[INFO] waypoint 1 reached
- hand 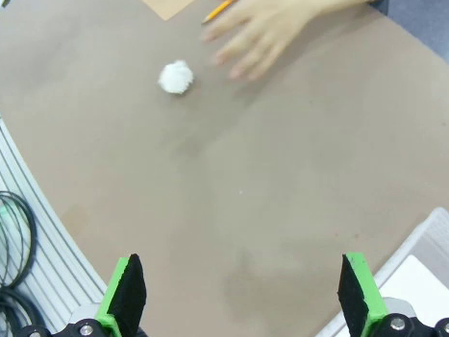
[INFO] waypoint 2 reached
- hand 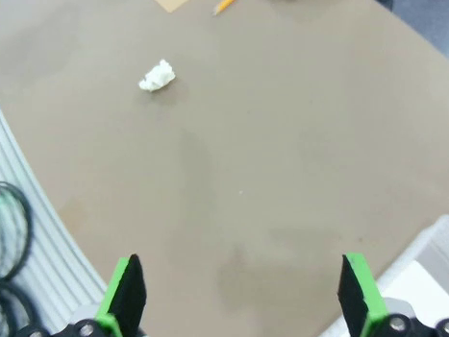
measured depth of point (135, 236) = 46.1 centimetres
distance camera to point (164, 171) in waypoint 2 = 47.5 centimetres
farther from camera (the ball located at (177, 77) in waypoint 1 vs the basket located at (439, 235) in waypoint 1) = the ball
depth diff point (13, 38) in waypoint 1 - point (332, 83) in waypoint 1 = 16.6 centimetres
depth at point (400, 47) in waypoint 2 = 45.9 centimetres
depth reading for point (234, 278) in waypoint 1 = 43.3 centimetres
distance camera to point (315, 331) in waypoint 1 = 39.6 centimetres
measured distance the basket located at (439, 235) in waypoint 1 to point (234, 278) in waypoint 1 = 26.5 centimetres
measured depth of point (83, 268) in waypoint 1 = 61.1 centimetres
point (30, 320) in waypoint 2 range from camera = 58.9 centimetres
